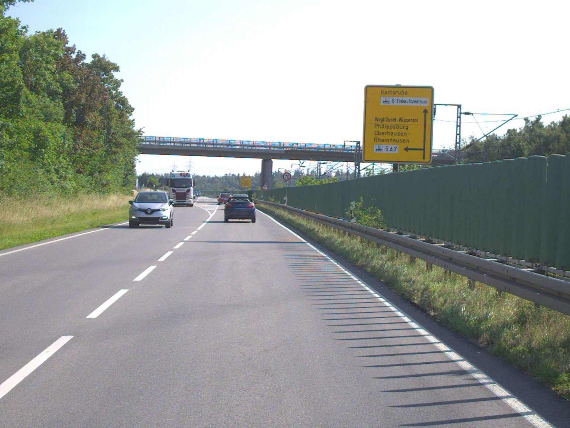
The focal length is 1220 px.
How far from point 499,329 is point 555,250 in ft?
3.44

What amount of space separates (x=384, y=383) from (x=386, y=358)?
4.96 feet

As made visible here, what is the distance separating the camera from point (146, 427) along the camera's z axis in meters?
7.90

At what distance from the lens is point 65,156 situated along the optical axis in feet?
208

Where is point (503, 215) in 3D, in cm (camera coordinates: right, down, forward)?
(281, 2, 1572)

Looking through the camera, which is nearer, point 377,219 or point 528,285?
point 528,285

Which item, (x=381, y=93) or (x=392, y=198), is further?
(x=381, y=93)

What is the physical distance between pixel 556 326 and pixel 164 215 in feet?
133

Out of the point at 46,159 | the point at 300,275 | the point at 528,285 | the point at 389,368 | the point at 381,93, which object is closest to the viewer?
the point at 389,368

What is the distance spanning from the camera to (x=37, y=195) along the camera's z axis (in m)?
55.6

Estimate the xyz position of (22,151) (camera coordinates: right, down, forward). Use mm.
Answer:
(-11696, -2773, 54249)

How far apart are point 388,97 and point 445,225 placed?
1982cm

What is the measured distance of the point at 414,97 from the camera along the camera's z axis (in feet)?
131

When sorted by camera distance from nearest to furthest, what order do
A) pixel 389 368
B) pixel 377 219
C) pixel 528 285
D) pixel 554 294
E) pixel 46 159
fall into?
pixel 389 368 < pixel 554 294 < pixel 528 285 < pixel 377 219 < pixel 46 159

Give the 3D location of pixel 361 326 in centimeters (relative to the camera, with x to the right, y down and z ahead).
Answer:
(88, 128, 1398)

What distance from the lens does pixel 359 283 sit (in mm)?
20275

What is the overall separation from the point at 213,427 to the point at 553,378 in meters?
3.33

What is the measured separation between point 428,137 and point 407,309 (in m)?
24.1

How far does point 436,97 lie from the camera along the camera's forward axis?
39689 mm

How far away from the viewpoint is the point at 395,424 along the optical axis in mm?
8133

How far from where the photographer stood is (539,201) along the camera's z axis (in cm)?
1380

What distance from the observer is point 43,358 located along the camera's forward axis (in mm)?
10857

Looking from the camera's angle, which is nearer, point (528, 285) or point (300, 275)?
point (528, 285)
